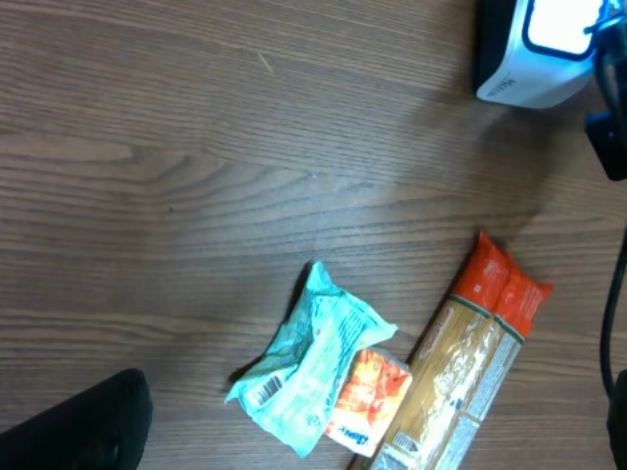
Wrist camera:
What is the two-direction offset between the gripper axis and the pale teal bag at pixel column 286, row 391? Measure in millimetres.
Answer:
65 to the left, 171 down
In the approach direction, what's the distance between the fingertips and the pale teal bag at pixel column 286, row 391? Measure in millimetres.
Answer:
171
